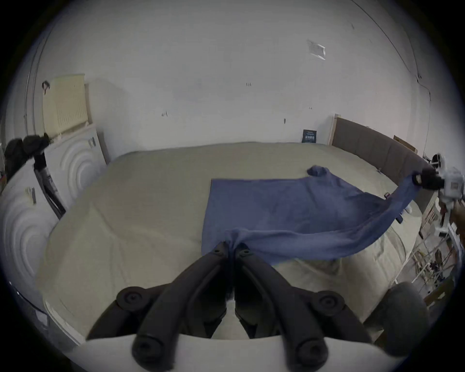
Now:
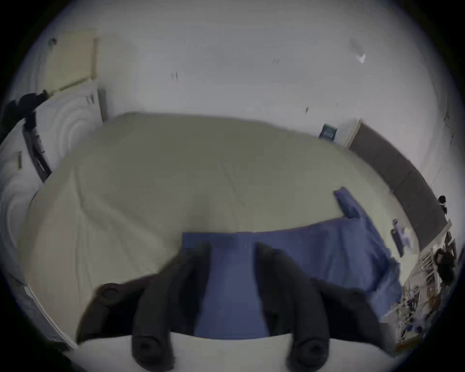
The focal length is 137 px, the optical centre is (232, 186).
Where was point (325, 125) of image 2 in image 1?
[304, 130]
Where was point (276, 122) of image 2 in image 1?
[260, 139]
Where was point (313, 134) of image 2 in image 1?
[295, 141]
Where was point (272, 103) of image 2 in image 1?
[253, 123]
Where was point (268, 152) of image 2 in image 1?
[256, 167]
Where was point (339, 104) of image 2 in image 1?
[312, 107]
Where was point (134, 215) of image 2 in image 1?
[161, 228]
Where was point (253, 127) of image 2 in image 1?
[240, 148]
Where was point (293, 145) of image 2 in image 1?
[277, 156]
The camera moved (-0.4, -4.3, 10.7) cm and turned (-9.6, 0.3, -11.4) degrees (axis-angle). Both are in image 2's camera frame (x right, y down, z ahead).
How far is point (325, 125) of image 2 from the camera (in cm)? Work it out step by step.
In image 1: (304, 130)
Lens distortion: too large to triangulate
Estimated depth ≈ 92.5 cm
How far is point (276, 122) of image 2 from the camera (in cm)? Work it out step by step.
In image 1: (260, 139)
Lens distortion: too large to triangulate
Estimated depth ≈ 92.2 cm
